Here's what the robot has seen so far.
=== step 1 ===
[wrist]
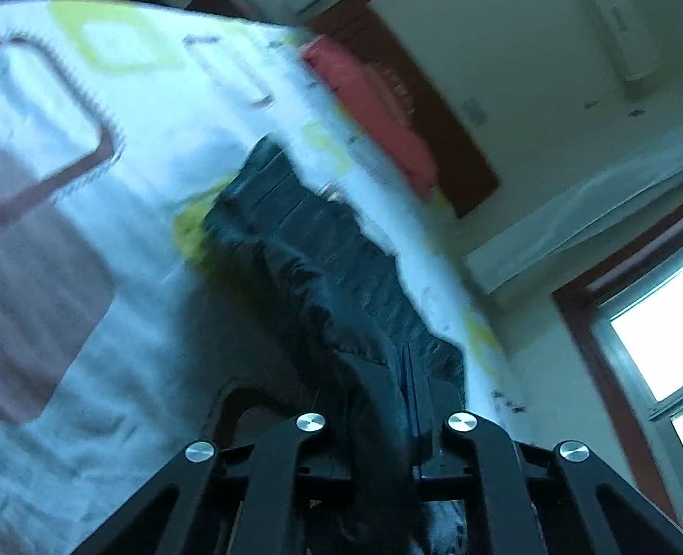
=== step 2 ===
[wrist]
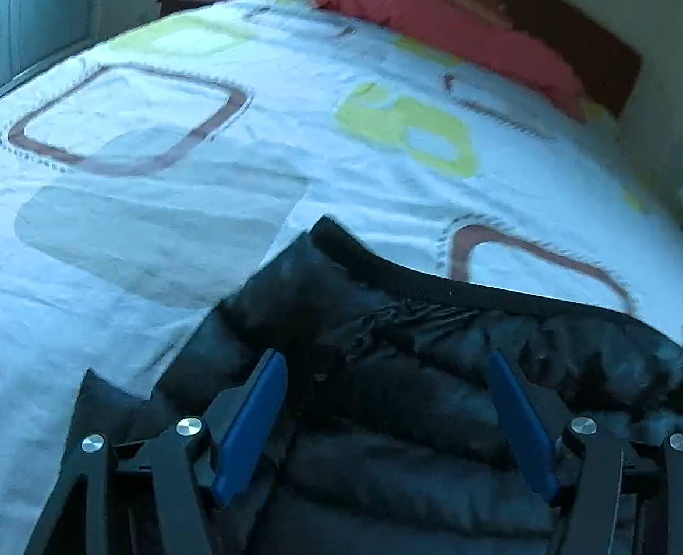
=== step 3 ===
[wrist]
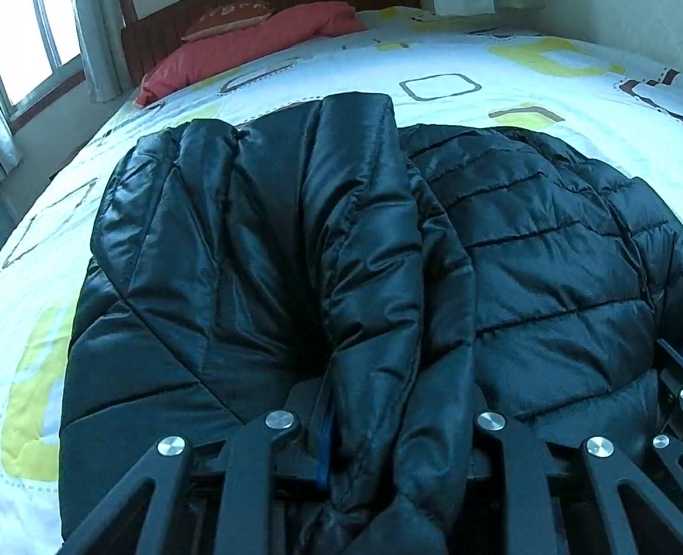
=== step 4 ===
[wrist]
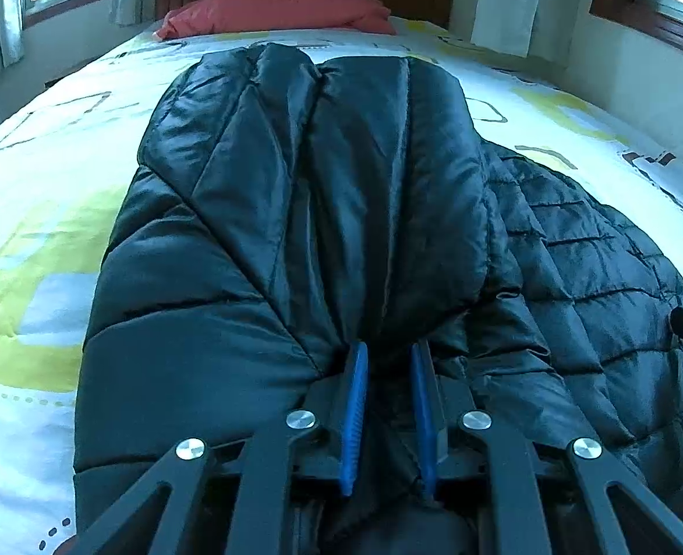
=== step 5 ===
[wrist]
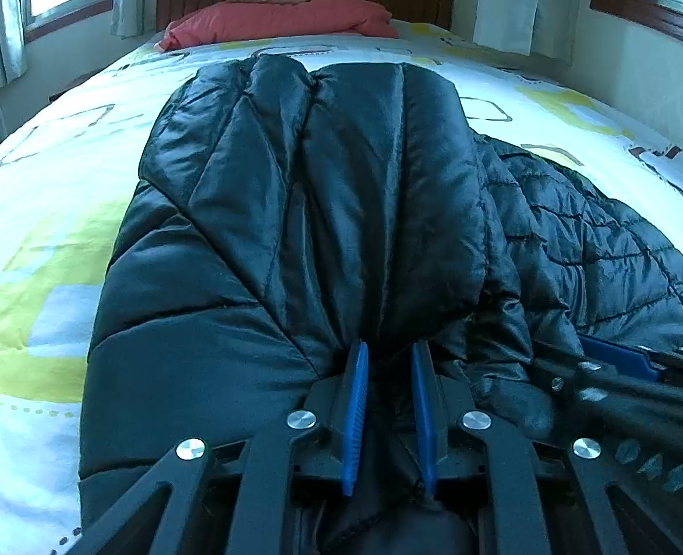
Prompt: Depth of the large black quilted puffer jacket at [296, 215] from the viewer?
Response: 0.12 meters.

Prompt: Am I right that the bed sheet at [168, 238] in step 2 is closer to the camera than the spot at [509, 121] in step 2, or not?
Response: Yes.

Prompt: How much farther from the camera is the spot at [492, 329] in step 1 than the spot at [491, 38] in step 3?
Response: 0.61 meters.

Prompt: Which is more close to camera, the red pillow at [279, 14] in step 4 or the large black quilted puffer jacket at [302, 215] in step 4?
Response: The large black quilted puffer jacket.

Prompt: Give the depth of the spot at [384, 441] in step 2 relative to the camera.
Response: 0.17 meters.

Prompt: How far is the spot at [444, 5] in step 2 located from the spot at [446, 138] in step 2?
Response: 0.71 meters.

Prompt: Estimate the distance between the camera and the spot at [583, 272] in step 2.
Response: 0.31 meters.

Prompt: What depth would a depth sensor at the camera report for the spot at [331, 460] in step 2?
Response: 0.16 meters.

